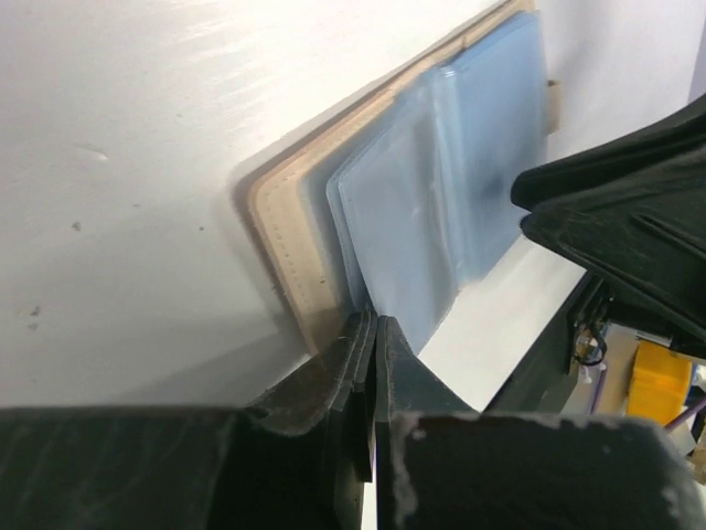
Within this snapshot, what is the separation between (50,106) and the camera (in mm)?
87

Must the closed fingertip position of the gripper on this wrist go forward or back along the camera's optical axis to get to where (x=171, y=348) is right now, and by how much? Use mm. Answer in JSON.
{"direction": "back", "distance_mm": 32}

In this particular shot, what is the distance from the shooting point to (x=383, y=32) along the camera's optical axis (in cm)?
14.0

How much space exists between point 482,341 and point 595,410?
427mm

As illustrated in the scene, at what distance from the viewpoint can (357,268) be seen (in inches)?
5.89

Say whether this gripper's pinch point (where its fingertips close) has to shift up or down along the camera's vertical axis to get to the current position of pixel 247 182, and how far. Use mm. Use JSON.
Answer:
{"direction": "up", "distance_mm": 38}

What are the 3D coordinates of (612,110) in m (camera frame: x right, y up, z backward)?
(0.185, 0.110, -0.326)

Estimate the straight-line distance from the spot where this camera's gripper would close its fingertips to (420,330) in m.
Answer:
0.042

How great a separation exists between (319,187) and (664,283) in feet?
0.423

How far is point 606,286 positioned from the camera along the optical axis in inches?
16.45

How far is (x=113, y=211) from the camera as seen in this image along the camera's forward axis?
0.099 metres

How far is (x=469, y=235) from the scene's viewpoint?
0.642ft

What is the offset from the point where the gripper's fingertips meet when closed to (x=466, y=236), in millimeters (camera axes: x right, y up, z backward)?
(39, 30, -45)

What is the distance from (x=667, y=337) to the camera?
40.0 cm

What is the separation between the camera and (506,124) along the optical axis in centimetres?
19.7

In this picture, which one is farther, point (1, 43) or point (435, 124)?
point (435, 124)

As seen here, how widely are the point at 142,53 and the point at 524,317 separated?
0.879ft

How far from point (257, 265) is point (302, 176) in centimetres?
2.7

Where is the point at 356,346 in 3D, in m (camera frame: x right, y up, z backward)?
(0.001, -0.019, -0.109)

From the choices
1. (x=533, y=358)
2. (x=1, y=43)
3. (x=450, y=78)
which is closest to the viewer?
(x=1, y=43)

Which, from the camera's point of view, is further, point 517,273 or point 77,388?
point 517,273

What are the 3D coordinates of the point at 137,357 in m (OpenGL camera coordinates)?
(-0.048, -0.021, -0.111)

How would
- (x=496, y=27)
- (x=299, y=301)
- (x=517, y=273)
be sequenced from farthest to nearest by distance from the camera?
(x=517, y=273) → (x=496, y=27) → (x=299, y=301)

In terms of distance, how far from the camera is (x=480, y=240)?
0.205 meters

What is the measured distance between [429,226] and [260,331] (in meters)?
0.073

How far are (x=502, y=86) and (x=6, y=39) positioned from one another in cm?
15.9

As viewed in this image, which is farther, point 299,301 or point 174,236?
point 299,301
